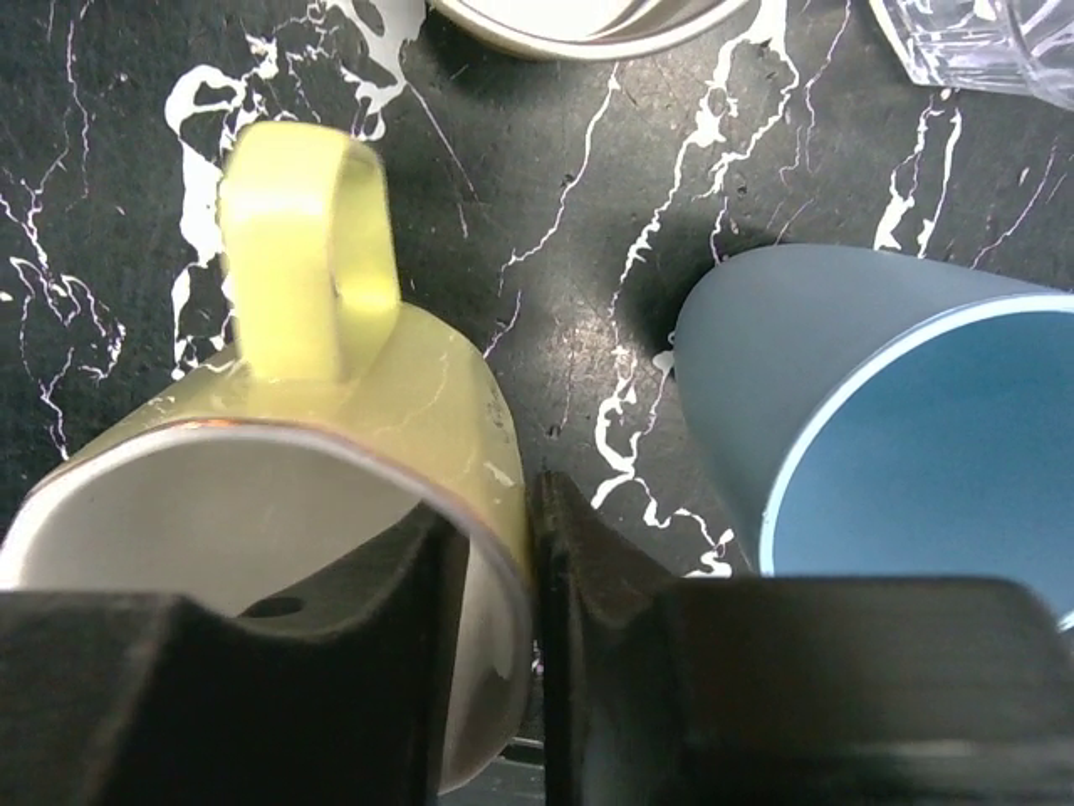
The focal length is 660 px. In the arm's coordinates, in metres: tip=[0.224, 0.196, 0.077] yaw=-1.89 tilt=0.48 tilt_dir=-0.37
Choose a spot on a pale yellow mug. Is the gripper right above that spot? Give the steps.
Pale yellow mug: pixel (348, 410)
Going straight down, the gripper lands at: (502, 483)
Error right in the picture ≈ -0.024 m
Error up in the picture ≈ 0.034 m
Picture right, in the arm's axes = (cos(yaw), sin(yaw)) = (cos(-1.89), sin(-1.89)) = (-0.314, -0.949)
Picture up, in the arm's axes = (-sin(yaw), cos(yaw)) = (0.949, -0.314)
Move = error right · picture right + error up · picture up = -0.024 · (-0.314, -0.949) + 0.034 · (0.949, -0.314) = (0.040, 0.012) m
Goal = tip + move = (0.224, 0.196) + (0.040, 0.012) = (0.264, 0.208) m
Length of the move = √(0.040² + 0.012²) = 0.042 m
Lined up (within 0.02 m)? 0.042 ≥ 0.02, so no
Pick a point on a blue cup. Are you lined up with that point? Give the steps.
Blue cup: pixel (878, 398)
Going straight down, the gripper lands at: (502, 483)
Error right in the picture ≈ 0.108 m
Error up in the picture ≈ 0.004 m
Picture right, in the arm's axes = (cos(yaw), sin(yaw)) = (cos(-1.89), sin(-1.89)) = (-0.314, -0.949)
Picture up, in the arm's axes = (-sin(yaw), cos(yaw)) = (0.949, -0.314)
Move = error right · picture right + error up · picture up = 0.108 · (-0.314, -0.949) + 0.004 · (0.949, -0.314) = (-0.030, -0.104) m
Goal = tip + move = (0.224, 0.196) + (-0.030, -0.104) = (0.194, 0.092) m
Length of the move = √((-0.030)² + (-0.104)²) = 0.108 m
Lined up (within 0.02 m)? 0.108 ≥ 0.02, so no
